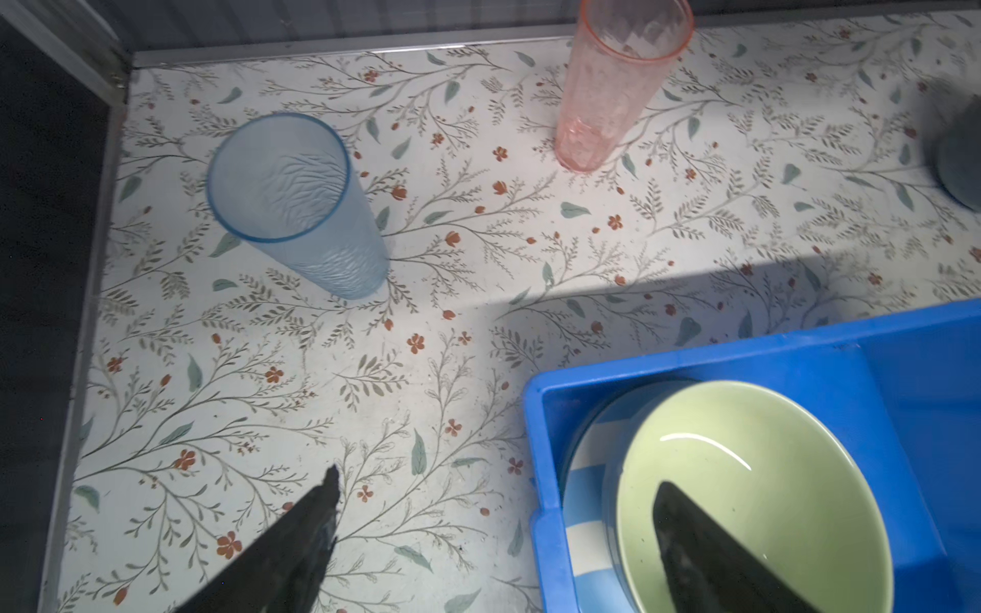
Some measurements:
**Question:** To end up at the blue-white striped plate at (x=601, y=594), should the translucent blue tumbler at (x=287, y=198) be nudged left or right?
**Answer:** Right

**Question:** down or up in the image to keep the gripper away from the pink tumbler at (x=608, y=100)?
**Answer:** Down

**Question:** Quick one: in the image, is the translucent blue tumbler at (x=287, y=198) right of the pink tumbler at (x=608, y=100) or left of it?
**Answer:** Left

